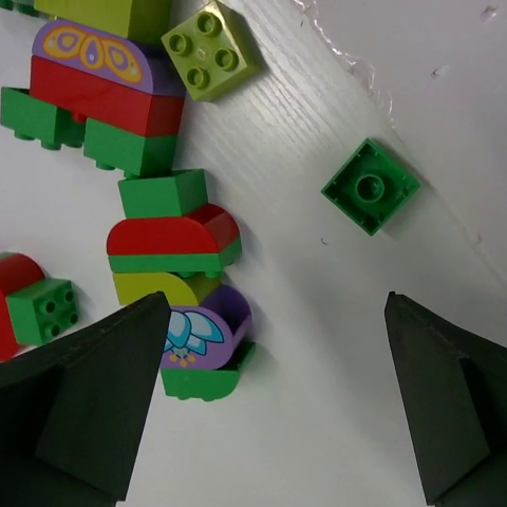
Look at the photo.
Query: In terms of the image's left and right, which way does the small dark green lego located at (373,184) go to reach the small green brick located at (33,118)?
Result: Left.
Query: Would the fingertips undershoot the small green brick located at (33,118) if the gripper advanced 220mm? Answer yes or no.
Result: No.
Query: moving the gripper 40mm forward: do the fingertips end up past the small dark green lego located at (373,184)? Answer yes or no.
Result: No.
